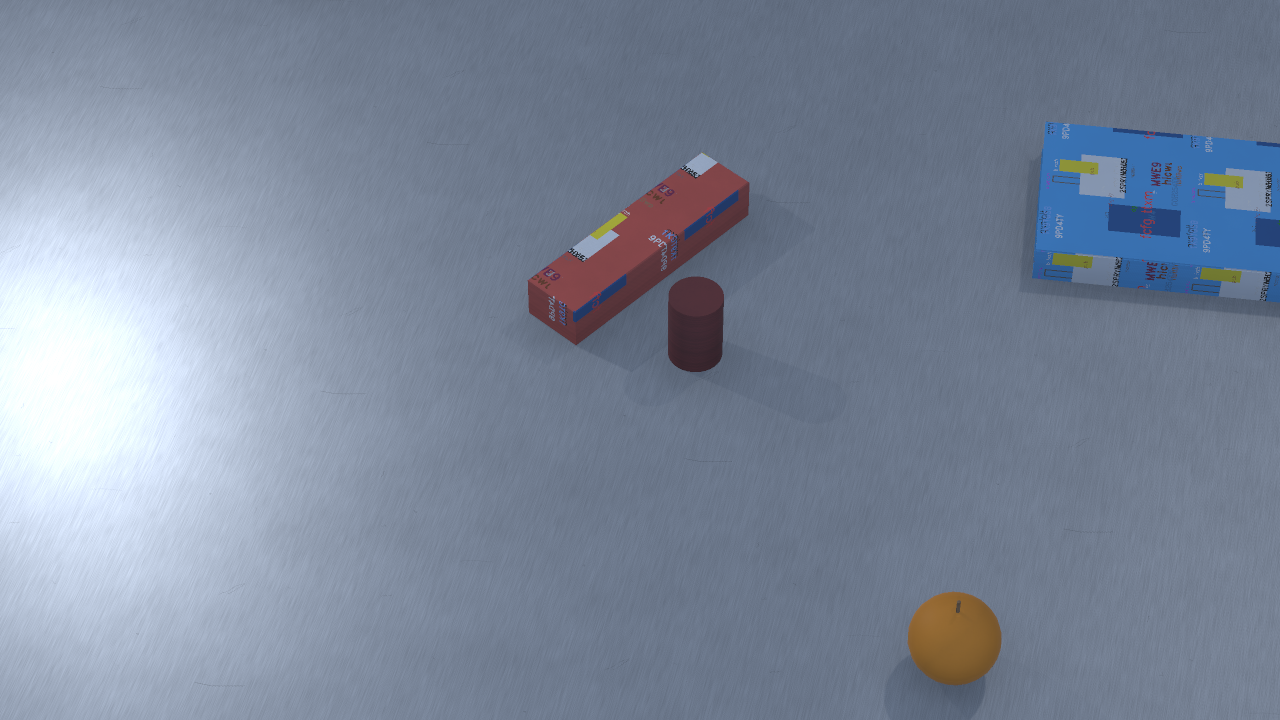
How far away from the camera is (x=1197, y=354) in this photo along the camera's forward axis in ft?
7.324

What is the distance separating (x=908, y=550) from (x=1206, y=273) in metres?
0.333

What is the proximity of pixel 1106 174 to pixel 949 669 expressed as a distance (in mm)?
487

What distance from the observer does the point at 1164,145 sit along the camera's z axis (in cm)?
233.9

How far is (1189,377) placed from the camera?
2217 millimetres

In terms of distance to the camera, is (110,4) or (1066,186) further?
(110,4)

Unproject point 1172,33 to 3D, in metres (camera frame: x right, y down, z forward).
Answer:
(0.422, -0.259, 2.470)

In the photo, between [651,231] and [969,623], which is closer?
[969,623]

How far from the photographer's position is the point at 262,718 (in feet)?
6.604

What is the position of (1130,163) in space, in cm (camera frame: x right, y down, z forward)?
(36.6, -14.7, 232.5)

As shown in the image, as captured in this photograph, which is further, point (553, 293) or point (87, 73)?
point (87, 73)

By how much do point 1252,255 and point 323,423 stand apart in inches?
26.79

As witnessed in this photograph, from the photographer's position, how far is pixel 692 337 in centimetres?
219.4

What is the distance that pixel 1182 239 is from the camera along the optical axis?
7.450 feet

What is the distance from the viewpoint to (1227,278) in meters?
2.257

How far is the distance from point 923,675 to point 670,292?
341 mm

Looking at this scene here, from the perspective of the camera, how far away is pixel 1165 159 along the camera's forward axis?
7.639 ft
